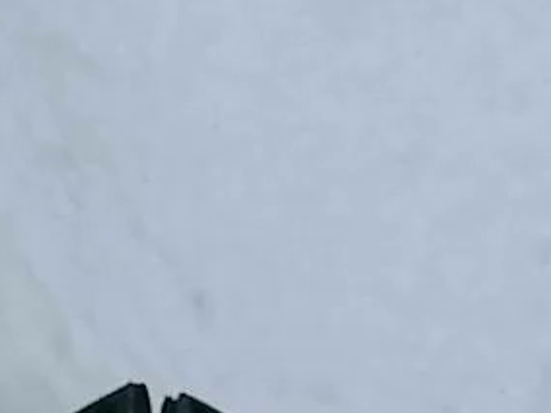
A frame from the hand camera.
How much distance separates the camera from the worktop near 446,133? The image puts the worktop near 446,133 at a depth of 230 millimeters.
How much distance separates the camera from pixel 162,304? The image puts pixel 162,304 at a depth of 218 millimeters.
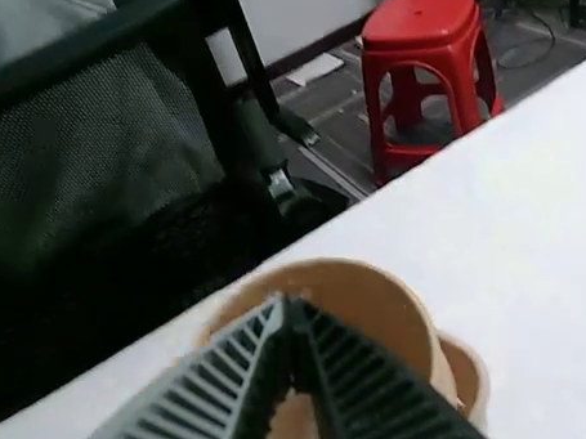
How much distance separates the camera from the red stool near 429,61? The image puts the red stool near 429,61 at a depth of 1307 millimeters.
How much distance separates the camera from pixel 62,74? The image puts pixel 62,74 at a depth of 461 millimeters.
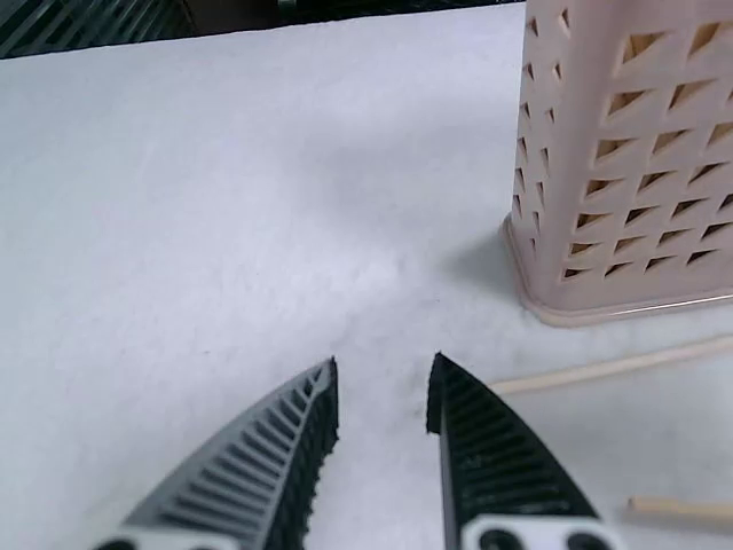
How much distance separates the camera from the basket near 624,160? The image puts the basket near 624,160 at a depth of 160 millimeters.
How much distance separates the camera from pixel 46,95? The image puts pixel 46,95 at a depth of 414 millimeters.
